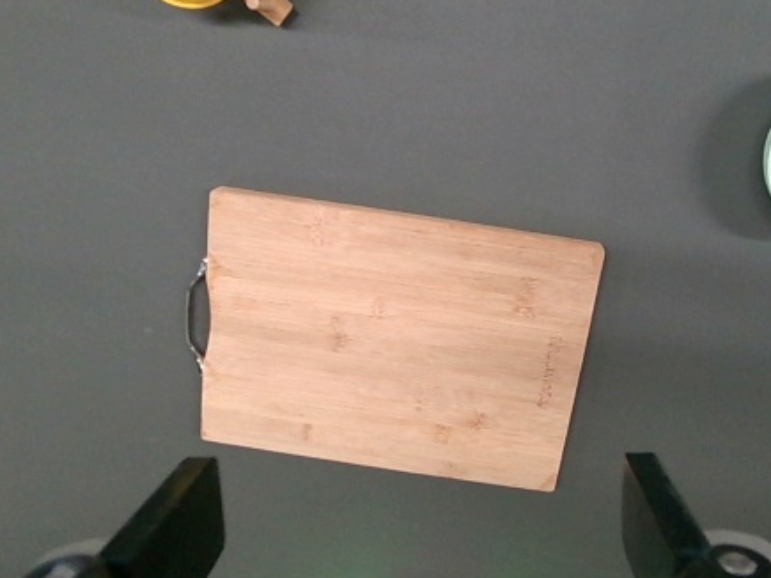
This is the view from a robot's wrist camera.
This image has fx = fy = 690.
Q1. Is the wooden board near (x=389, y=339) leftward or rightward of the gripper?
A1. Left.

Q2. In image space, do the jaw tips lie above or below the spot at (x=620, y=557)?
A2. Above.

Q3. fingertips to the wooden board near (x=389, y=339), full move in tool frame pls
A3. Left 59 mm, down 62 mm, forward 427 mm.

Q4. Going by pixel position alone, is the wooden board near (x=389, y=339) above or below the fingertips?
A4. Above.

